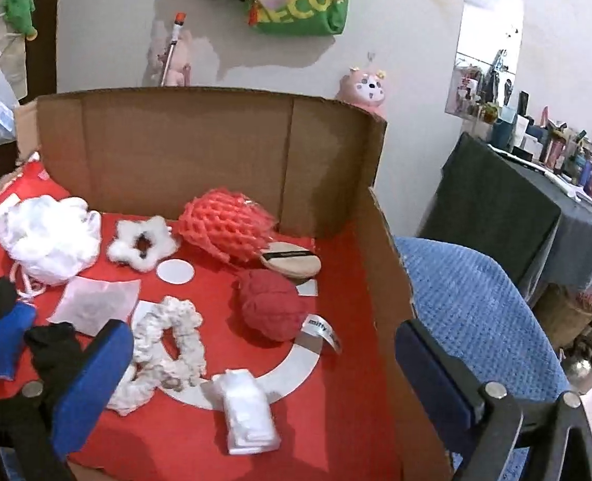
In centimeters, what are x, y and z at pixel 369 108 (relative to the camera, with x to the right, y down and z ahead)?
(26.5, -45.4, 102.5)

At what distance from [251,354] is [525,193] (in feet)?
2.731

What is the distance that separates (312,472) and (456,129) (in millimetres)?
1290

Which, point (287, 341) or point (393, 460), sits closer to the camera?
point (393, 460)

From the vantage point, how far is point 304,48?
39.30 inches

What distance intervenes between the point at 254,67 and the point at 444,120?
759mm

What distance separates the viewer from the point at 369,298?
222 mm

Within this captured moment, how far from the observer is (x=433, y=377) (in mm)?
82

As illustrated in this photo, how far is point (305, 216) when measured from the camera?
12.20 inches

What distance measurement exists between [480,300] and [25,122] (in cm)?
51.0

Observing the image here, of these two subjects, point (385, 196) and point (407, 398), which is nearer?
point (407, 398)

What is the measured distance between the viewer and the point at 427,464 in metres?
0.098

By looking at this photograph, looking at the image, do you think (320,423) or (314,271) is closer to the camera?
(320,423)

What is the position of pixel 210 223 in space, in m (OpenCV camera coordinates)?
(-0.067, -0.013, 0.246)

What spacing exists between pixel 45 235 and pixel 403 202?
1303 mm

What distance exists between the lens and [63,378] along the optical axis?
0.062 metres

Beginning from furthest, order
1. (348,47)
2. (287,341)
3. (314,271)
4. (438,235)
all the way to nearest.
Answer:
(438,235), (348,47), (314,271), (287,341)

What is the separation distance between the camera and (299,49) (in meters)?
1.003

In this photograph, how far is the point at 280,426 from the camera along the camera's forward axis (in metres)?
0.159

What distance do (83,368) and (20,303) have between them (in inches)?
7.25

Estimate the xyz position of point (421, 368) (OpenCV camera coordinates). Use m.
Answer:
(0.040, 0.040, 0.090)

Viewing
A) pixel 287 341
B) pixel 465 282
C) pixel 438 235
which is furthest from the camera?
pixel 438 235

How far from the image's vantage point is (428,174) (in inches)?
48.20
